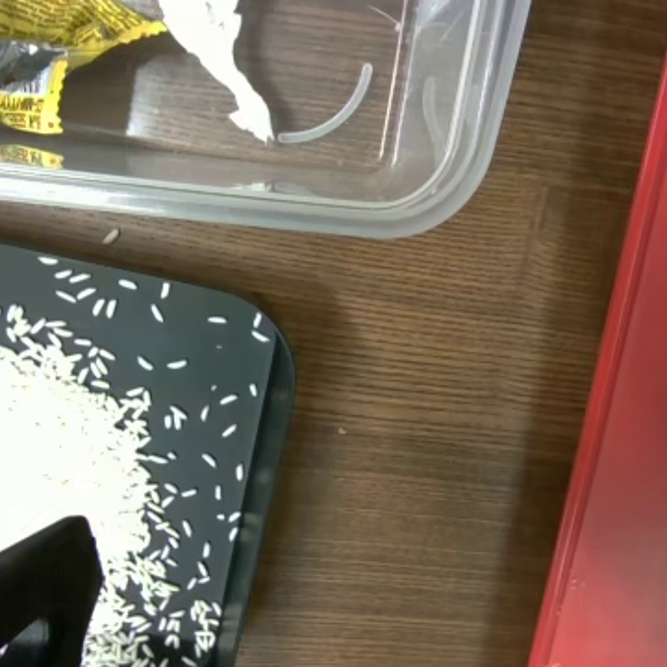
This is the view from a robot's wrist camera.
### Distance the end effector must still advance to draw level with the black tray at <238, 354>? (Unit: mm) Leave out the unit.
119

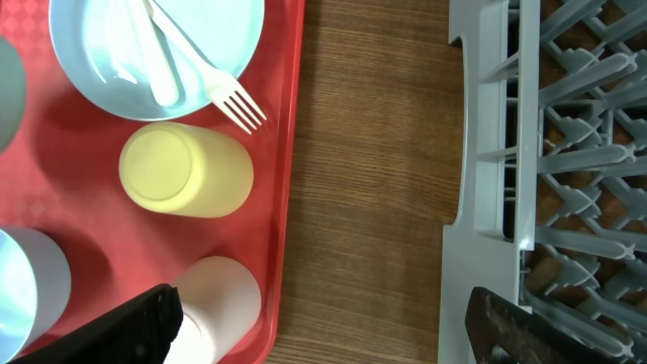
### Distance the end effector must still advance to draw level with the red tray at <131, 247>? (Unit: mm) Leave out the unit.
163

